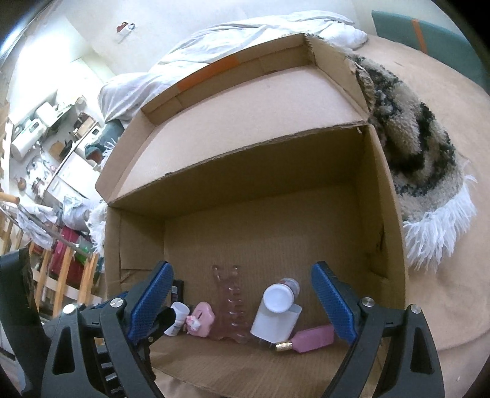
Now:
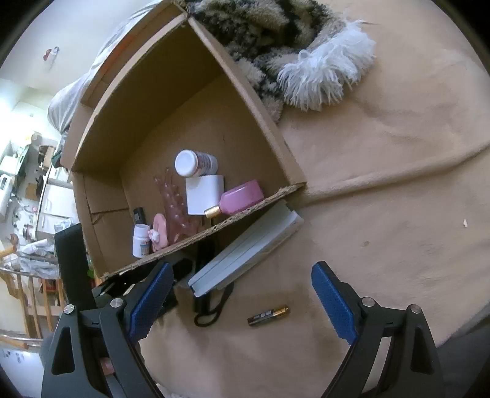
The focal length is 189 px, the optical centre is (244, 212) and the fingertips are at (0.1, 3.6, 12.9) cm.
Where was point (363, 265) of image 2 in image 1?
out of view
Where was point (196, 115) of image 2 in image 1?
[293, 223]
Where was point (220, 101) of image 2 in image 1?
[326, 221]
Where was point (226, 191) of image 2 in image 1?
[301, 329]
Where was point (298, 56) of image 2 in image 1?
[423, 212]
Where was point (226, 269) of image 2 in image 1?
out of view
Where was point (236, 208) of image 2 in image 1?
[306, 350]
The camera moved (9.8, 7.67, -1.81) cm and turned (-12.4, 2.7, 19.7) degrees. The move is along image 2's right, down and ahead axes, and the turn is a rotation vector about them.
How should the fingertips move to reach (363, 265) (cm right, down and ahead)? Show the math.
In image 1: out of view, so can't triangulate
Depth: about 13.0 cm
Right of the camera: about 10.0 cm
Down from the camera: about 4.4 cm
Offset = (right, down, depth) - fingertips = (10.0, 4.4, 13.0) - (0.1, 3.6, 12.9) = (9.9, 0.8, 0.1) cm
If I closed now, would that point be between the fingertips? no
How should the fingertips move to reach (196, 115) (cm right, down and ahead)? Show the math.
In image 1: (293, 223)
Lens distortion: too large to triangulate
Depth: about 21.5 cm
Right of the camera: about -6.1 cm
Down from the camera: about -12.4 cm
Offset = (right, down, depth) - fingertips = (-6.1, -12.4, 21.5) - (0.1, 3.6, 12.9) = (-6.2, -16.0, 8.6) cm
If I closed now, would that point be between the fingertips? no
